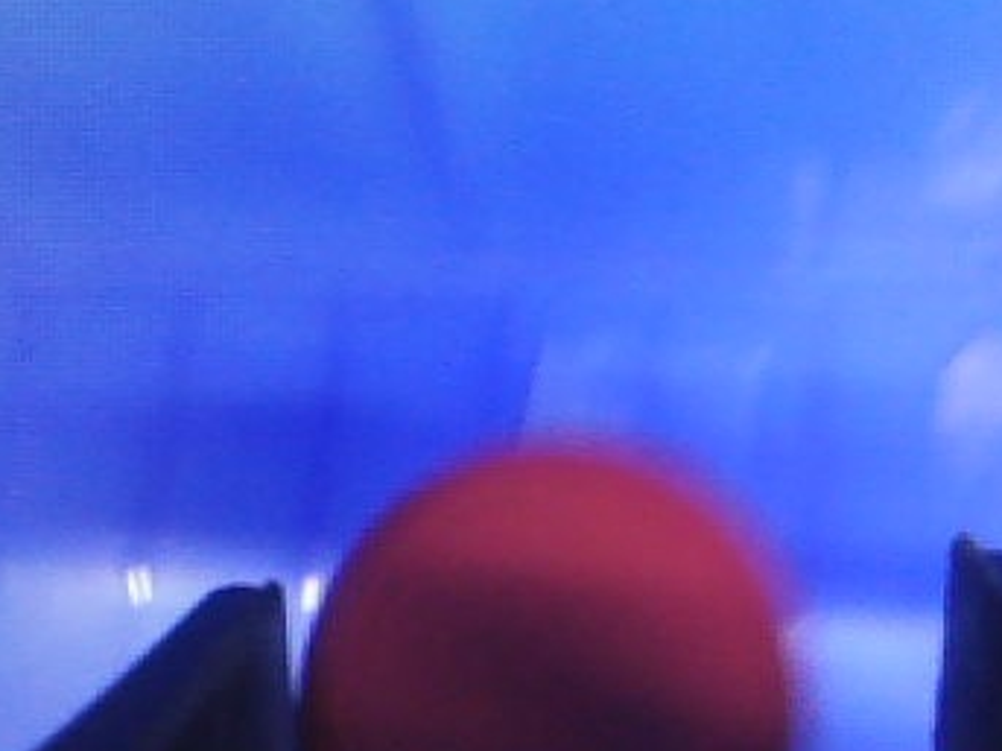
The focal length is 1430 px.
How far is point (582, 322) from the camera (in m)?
0.20
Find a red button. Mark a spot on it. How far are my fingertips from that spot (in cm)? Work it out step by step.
Where the fingertips would meet: at (624, 676), depth ~ 11.7 cm
Red button: at (547, 705), depth ~ 10.9 cm
Ahead = object depth - fingertip depth = 10.9 - 11.7 = -0.8 cm
Right of the fingertips ~ -0.6 cm
Down from the fingertips ~ 0.0 cm
Straight-line distance = sqrt(ahead**2 + right**2 + down**2) = sqrt((-0.8)**2 + (-0.6)**2 + 0.0**2) = 1.0 cm
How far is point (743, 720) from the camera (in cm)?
10.8
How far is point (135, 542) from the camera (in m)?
0.19
